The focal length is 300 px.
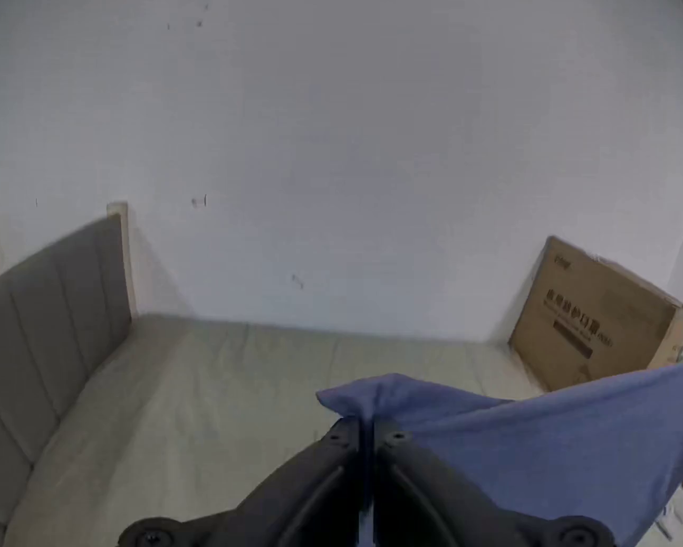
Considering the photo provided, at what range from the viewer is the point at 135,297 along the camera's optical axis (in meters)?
0.95

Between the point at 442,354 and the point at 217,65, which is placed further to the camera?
the point at 442,354

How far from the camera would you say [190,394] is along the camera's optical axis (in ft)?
2.16

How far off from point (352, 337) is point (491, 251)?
609 mm

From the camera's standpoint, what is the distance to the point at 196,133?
789mm

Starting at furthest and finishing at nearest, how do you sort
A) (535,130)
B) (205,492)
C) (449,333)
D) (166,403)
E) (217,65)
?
(449,333) → (535,130) → (217,65) → (166,403) → (205,492)

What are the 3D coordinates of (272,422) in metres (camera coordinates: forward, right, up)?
(0.636, -0.166, -0.344)

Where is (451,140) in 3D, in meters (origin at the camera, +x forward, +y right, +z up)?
(0.866, 0.343, 0.435)

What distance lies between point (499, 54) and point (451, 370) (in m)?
1.11

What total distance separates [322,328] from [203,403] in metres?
0.53

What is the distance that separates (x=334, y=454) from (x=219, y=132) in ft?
3.07

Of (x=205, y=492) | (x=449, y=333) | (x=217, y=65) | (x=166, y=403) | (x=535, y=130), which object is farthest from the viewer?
(x=449, y=333)

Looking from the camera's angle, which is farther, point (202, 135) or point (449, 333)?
point (449, 333)

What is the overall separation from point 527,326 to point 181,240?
4.339 feet

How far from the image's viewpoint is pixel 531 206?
97.2cm

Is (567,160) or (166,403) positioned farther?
(567,160)

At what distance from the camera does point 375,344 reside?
102.6cm

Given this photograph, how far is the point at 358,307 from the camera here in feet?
3.48

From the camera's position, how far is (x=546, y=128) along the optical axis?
33.61 inches

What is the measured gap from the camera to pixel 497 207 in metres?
0.96

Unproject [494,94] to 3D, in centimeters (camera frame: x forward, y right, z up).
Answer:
(80.5, 49.6, 61.3)

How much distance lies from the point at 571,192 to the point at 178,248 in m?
1.49

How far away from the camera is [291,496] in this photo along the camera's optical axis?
6.0cm
